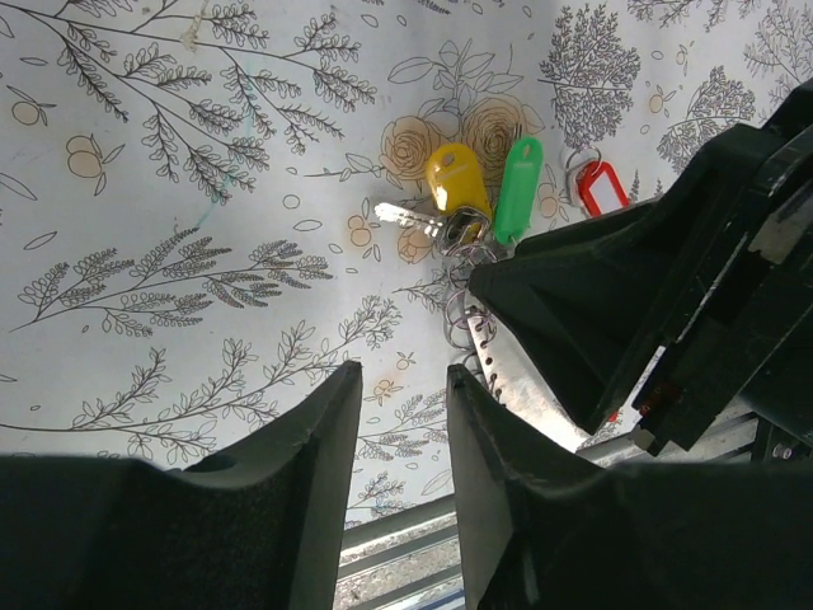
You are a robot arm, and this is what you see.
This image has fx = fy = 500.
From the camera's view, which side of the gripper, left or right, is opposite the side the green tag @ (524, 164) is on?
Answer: Left
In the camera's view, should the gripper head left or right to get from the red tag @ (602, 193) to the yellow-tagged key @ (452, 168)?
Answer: Left
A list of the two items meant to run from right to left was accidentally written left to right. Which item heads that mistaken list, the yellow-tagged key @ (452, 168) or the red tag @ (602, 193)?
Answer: The yellow-tagged key
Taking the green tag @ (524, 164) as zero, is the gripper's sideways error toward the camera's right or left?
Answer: Left
